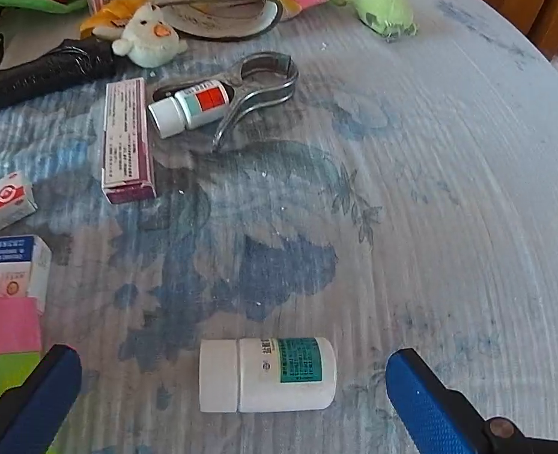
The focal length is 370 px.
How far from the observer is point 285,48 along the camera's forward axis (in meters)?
0.31

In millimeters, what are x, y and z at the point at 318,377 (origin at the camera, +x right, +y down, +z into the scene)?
(18, 63, 145)

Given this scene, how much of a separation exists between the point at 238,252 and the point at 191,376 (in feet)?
0.24

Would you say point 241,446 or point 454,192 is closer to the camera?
point 241,446

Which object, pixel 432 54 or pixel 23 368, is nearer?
pixel 23 368

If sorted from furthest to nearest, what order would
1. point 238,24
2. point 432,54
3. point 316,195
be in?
point 432,54
point 238,24
point 316,195

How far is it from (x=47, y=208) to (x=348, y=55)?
0.29m

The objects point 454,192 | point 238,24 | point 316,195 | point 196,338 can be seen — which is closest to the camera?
point 196,338

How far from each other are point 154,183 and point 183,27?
0.581 feet

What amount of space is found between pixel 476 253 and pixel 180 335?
19.8 centimetres

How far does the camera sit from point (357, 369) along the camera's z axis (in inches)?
7.09

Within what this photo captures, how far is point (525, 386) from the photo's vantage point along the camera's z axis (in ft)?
0.61

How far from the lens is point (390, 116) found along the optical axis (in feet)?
0.93

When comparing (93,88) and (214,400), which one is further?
(93,88)

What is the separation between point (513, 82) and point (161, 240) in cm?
45.0

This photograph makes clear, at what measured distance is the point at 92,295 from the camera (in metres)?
0.18

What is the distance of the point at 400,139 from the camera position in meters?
0.27

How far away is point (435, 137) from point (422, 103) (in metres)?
0.04

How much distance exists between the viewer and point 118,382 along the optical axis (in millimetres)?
158

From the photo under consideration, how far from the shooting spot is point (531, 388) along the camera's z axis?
18.5cm

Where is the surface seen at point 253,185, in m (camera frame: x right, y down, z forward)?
(-0.016, -0.026, 0.228)

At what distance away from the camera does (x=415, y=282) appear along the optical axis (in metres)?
0.21

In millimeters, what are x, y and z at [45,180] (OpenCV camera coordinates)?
(-154, -33, 209)
